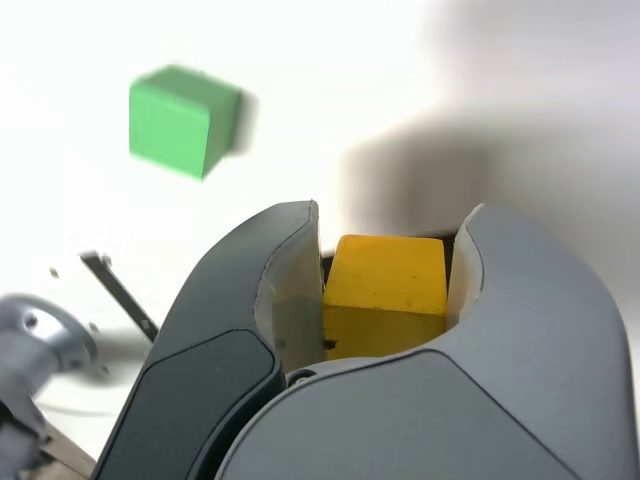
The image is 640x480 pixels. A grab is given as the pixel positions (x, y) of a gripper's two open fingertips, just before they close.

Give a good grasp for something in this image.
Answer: [[126, 95], [264, 138]]

